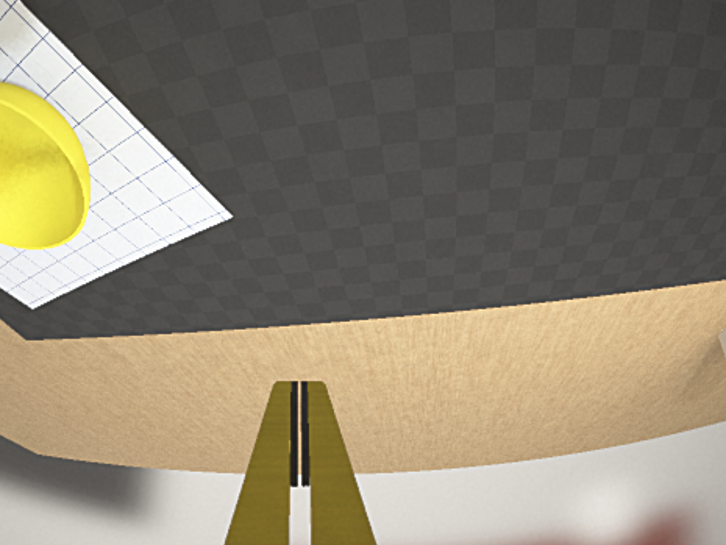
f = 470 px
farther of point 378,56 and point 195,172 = point 195,172
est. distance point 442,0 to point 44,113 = 24cm
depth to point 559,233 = 39cm
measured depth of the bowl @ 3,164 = 29cm
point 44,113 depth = 22cm
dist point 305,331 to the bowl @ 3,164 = 179cm
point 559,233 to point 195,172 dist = 30cm
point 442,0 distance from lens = 23cm
